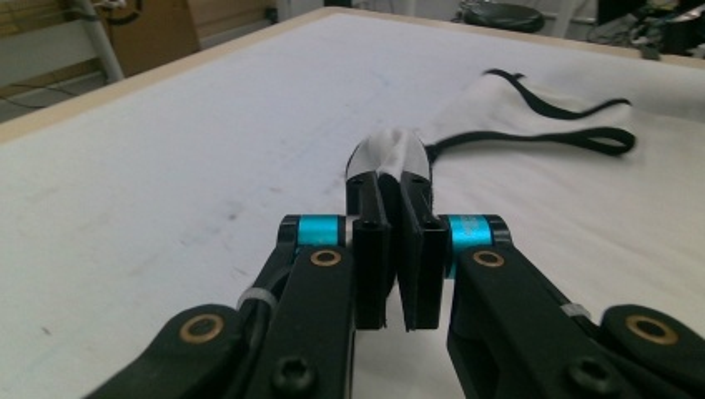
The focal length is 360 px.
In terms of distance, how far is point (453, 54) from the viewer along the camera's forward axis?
1.432ft

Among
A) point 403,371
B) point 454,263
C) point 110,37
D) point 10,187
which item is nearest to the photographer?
point 454,263

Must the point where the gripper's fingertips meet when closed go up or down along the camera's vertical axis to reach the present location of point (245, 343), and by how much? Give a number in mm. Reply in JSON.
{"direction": "down", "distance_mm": 21}

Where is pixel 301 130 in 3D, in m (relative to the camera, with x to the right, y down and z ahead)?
(-0.041, -0.055, 0.288)

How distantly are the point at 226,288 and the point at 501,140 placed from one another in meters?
0.219

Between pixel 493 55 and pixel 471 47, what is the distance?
0.113ft

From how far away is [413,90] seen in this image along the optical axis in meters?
0.351

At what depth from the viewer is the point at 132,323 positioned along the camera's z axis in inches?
6.21

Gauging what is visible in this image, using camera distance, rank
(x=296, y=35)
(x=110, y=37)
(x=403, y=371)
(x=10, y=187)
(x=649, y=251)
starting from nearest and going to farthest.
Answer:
(x=403, y=371)
(x=649, y=251)
(x=10, y=187)
(x=296, y=35)
(x=110, y=37)

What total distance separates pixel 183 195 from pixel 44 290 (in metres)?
0.083

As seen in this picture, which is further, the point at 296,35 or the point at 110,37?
the point at 110,37

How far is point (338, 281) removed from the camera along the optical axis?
2.66 inches

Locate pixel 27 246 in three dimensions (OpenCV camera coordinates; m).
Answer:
(-0.174, 0.025, 0.192)

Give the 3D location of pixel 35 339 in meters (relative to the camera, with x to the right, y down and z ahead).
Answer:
(-0.134, 0.059, 0.152)

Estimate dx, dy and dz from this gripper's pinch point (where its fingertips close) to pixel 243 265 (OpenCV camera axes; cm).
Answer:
(-6.5, 3.1, 7.2)

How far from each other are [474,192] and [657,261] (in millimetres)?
99

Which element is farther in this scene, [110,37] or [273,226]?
[110,37]

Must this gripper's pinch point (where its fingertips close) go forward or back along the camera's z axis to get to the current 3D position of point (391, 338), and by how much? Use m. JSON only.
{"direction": "forward", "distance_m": 0.041}

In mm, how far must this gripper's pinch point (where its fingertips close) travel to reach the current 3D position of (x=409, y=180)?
11

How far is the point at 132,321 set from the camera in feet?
0.519

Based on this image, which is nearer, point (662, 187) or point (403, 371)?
point (403, 371)

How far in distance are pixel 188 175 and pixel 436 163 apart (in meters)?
0.169

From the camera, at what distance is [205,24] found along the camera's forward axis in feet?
7.292

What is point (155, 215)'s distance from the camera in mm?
211

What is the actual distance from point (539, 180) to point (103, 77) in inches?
80.88

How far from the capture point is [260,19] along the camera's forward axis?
254.8cm

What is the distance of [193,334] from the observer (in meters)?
0.056
